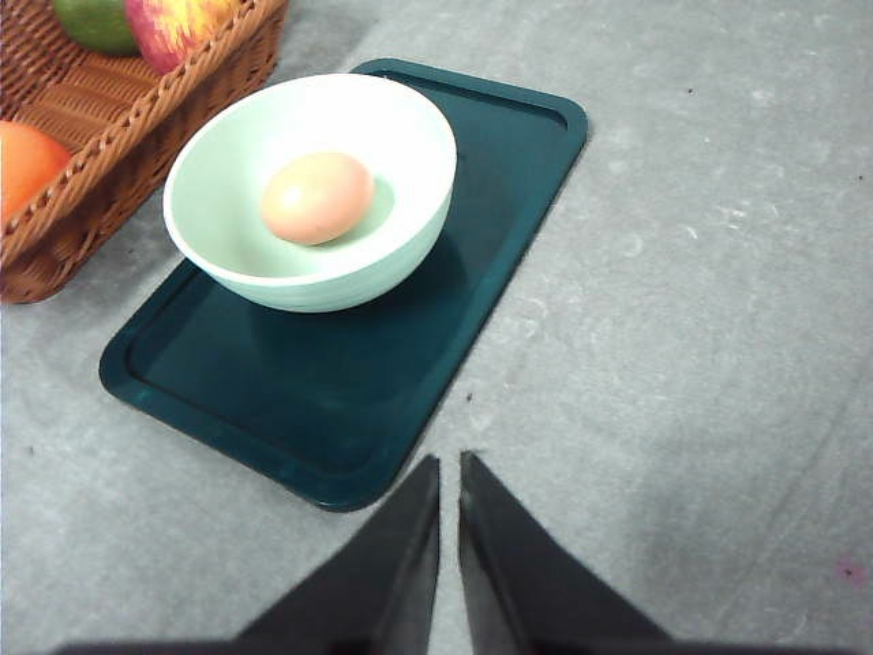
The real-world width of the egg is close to 5.8 centimetres.
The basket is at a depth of 30.5 centimetres.
